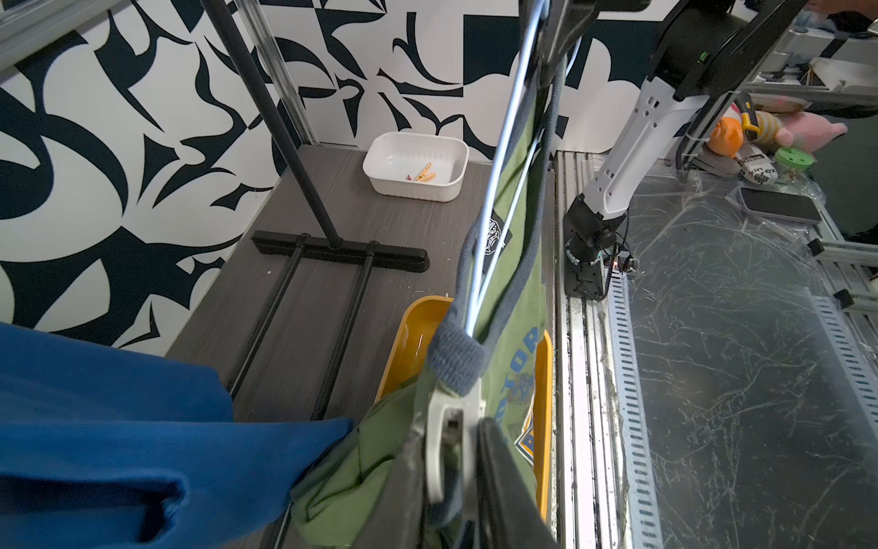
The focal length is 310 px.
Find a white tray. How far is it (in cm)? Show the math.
Position in the image: (400, 153)
Opposite edges: (364, 160), (464, 171)
Span in the image = √((464 - 364)² + (171 - 160)²) = 101 px
Physical span ≈ 24.8 cm
Distance = focal length × physical span / span in the image = 310 × 24.8 / 101 = 76.1 cm
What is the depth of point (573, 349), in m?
0.549
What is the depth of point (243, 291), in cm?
63.4
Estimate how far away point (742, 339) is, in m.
0.545
